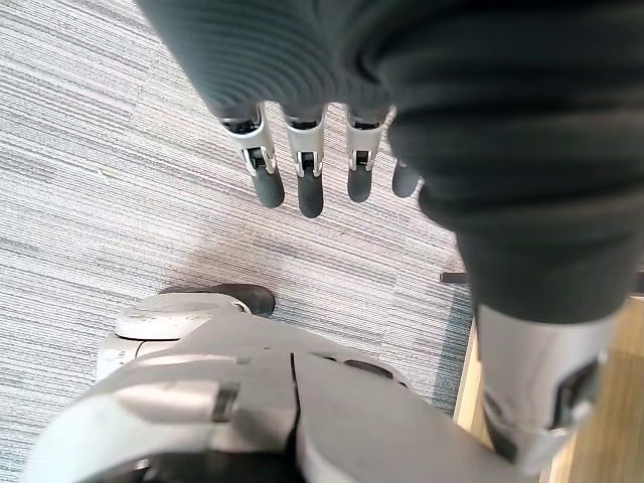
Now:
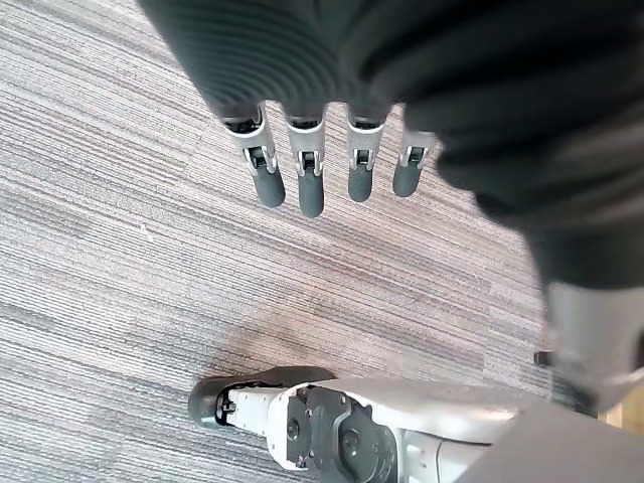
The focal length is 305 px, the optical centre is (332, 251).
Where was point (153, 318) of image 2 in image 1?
[118, 247]
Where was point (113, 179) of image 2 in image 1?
[68, 130]
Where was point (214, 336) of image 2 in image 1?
[170, 261]
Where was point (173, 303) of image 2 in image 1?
[133, 235]
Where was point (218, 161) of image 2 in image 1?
[160, 110]
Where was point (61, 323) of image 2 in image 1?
[45, 251]
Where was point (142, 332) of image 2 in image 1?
[111, 258]
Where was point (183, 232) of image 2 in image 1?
[135, 176]
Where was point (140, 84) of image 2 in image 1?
[81, 36]
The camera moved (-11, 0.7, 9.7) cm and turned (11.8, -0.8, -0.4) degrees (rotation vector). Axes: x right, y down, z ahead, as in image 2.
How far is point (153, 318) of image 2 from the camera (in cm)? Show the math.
Match in image 1: (118, 247)
Lens distortion: small
Without the rotation = (118, 247) rotated by (-11.8, 0.8, 0.4) degrees = (120, 309)
Shift in x = 120 - 153 = -33 px
Pixels from centre = 120 - 332 = -212 px
Depth = (focal length · move right - pixels from centre · move ahead) / shift = (305 · (-11) - (-212) · 9.7) / (-33) = (-3355 - (-2056.4)) / (-33) = -1298.6 / (-33) = 39.4 cm
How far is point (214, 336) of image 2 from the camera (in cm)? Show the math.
Match in image 1: (170, 261)
Lens distortion: small
Without the rotation = (170, 261) rotated by (-11.8, 0.8, 0.4) degrees = (171, 324)
Shift in x = 171 - 214 = -43 px
Pixels from centre = 171 - 332 = -161 px
Depth = (focal length · move right - pixels from centre · move ahead) / shift = (305 · (-11) - (-161) · 9.7) / (-43) = (-3355 - (-1561.7)) / (-43) = -1793.3 / (-43) = 41.7 cm
